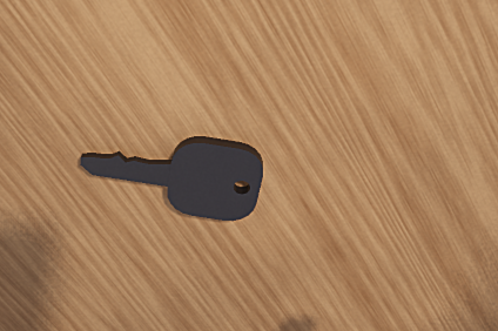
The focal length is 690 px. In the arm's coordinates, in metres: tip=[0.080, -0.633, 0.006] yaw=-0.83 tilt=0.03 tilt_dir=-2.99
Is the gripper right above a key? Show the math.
Key: pixel (194, 175)
Spot straight below the gripper: (239, 120)
Gap right in the image ≈ -0.011 m
Gap up in the image ≈ -0.013 m
Image right, in the arm's axes = (cos(yaw), sin(yaw)) = (cos(-0.83), sin(-0.83)) = (0.675, -0.738)
Image up, in the arm's axes = (-sin(yaw), cos(yaw)) = (0.738, 0.675)
Move = gap right × image right + gap up × image up = -0.011 × (0.675, -0.738) + (-0.013) × (0.738, 0.675) = (-0.017, -0.001) m
New position = tip + move = (0.080, -0.633) + (-0.017, -0.001) = (0.063, -0.634) m
Distance to move = √((-0.017)² + (-0.001)²) = 0.017 m
Lined up (within 0.02 m)? 0.017 < 0.02, so yes
